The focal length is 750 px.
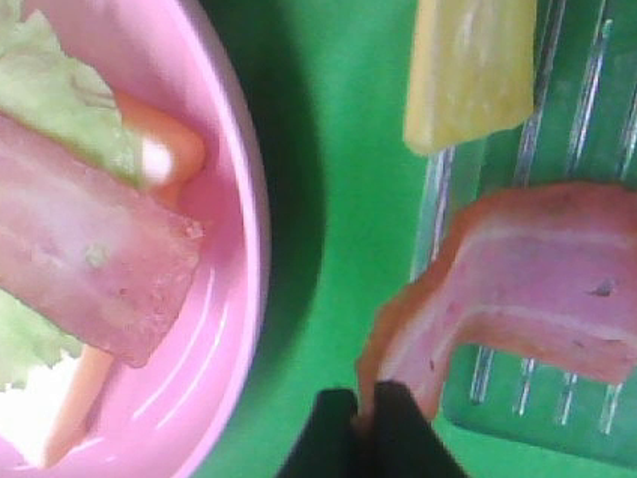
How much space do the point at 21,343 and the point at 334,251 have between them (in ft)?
0.285

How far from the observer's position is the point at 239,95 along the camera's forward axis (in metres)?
0.178

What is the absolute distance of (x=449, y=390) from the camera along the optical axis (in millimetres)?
204

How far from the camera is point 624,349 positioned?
18.4 cm

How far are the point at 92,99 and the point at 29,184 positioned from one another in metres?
0.026

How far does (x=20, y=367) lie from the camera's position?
0.683ft

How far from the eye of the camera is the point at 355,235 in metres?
0.200

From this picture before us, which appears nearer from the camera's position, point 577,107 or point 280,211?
point 577,107

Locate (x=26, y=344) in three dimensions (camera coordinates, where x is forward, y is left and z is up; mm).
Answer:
(205, 78, -28)

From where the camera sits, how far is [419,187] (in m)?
0.192

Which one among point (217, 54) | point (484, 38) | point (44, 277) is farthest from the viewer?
point (44, 277)

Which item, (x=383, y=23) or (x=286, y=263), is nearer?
(x=383, y=23)

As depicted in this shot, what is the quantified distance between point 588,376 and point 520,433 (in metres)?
0.025

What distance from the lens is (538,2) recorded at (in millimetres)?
172

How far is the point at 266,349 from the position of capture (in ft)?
0.710

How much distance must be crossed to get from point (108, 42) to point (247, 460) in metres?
0.126

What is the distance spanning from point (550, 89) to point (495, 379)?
0.253ft

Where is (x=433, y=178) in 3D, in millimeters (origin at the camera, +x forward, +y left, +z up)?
(190, -29, 15)

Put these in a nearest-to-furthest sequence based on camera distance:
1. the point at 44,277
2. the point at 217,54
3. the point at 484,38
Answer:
1. the point at 484,38
2. the point at 217,54
3. the point at 44,277

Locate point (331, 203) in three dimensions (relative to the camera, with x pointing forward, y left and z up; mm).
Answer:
(199, -3, 9)

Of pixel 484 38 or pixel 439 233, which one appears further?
pixel 439 233

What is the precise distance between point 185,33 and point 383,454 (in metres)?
0.105

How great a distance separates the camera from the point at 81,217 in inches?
7.31
